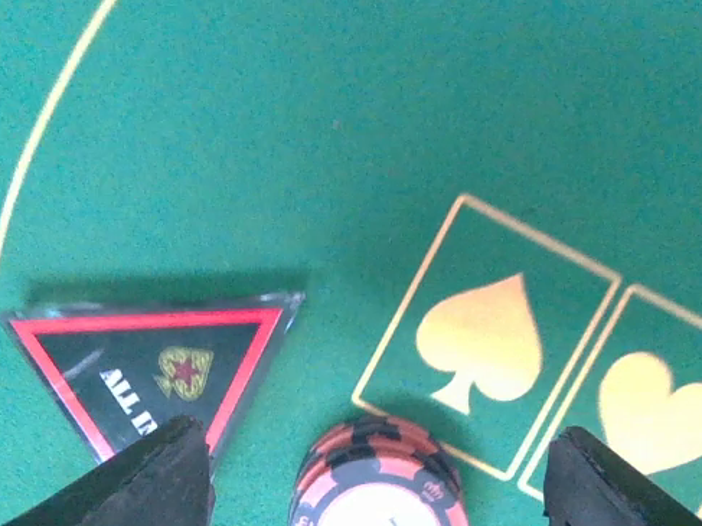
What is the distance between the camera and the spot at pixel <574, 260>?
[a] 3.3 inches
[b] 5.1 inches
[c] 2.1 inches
[b]

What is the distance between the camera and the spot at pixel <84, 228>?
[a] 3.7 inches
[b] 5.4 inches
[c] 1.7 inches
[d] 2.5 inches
[b]

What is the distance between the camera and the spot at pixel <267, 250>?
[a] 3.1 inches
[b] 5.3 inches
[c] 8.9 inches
[b]

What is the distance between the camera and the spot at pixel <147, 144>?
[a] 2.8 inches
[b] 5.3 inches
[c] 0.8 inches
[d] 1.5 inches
[b]

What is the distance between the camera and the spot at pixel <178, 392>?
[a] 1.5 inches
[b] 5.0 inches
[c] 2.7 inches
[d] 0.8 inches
[b]

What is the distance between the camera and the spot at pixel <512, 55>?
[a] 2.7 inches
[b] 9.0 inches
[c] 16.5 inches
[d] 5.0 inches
[d]

